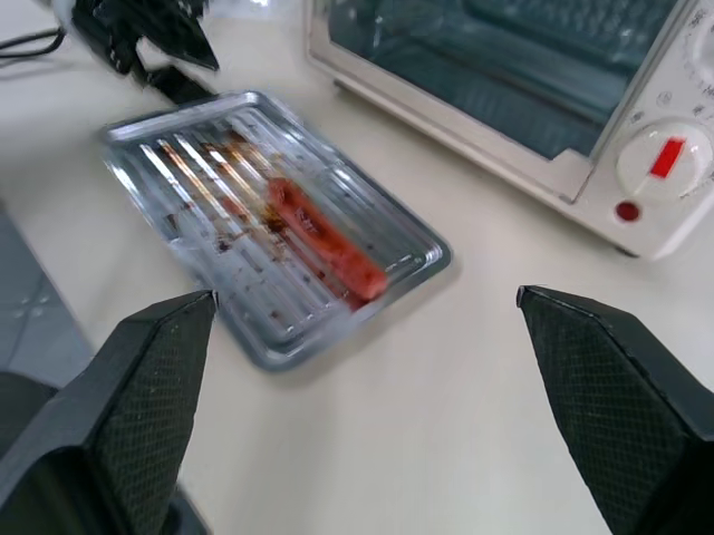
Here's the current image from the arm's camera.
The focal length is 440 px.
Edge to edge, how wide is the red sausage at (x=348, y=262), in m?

Approximately 0.018m.

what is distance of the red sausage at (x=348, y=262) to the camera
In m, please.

0.257m or so.

